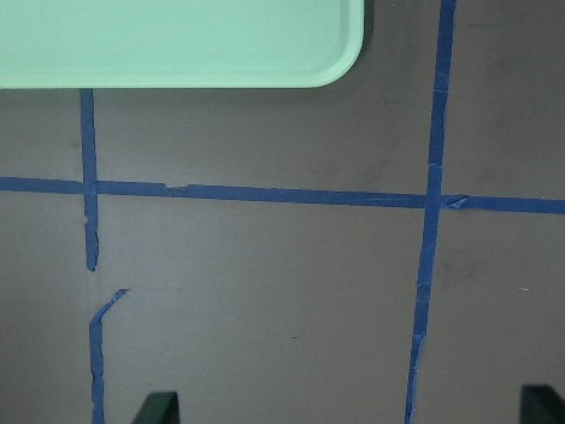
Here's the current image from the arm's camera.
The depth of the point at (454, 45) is 14.2 inches.
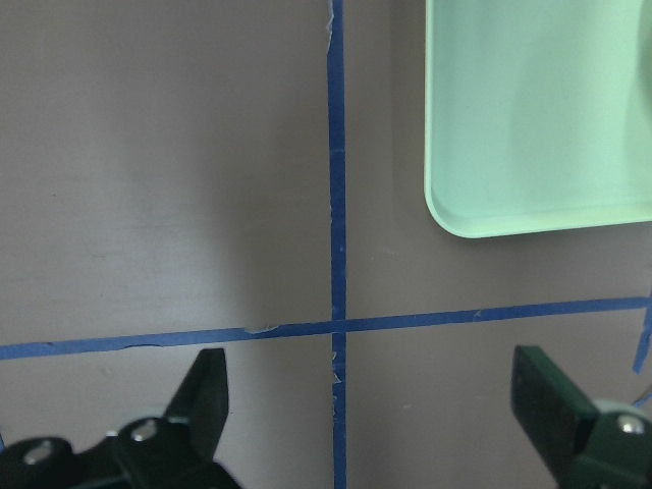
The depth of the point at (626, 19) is 11.1 inches.
